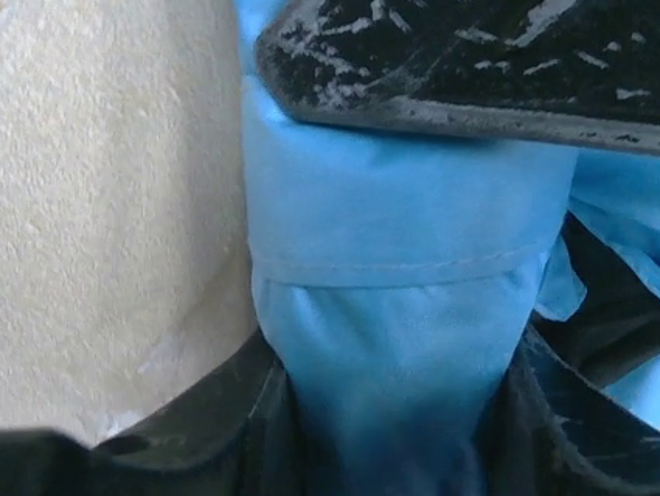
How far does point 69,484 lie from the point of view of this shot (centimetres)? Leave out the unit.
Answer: 4.9
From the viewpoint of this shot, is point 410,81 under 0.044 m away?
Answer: No
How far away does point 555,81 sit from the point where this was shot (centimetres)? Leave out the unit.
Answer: 7.6
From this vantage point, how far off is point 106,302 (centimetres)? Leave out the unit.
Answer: 14.1
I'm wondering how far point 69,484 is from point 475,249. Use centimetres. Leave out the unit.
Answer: 6.3
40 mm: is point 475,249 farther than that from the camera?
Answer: Yes
